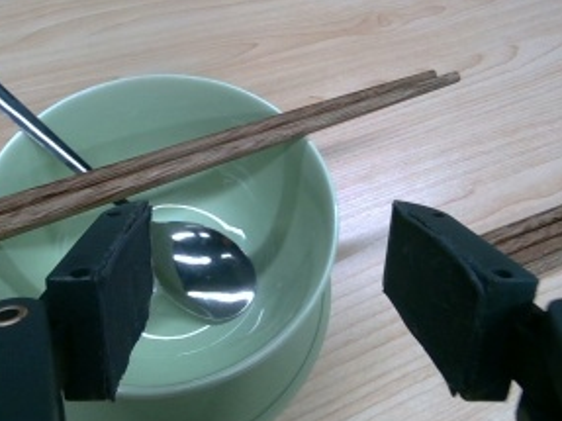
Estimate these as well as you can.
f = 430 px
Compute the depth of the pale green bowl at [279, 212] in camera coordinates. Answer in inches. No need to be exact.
The camera is 7 in from the pale green bowl at [279, 212].
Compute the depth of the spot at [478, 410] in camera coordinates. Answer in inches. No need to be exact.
The camera is 8 in from the spot at [478, 410].
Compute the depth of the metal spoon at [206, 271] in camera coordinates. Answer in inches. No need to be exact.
The camera is 7 in from the metal spoon at [206, 271].
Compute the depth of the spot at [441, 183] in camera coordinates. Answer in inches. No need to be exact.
The camera is 10 in from the spot at [441, 183].
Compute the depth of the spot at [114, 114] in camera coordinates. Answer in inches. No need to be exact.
The camera is 7 in from the spot at [114, 114].
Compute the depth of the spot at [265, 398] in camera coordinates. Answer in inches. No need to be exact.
The camera is 7 in from the spot at [265, 398].
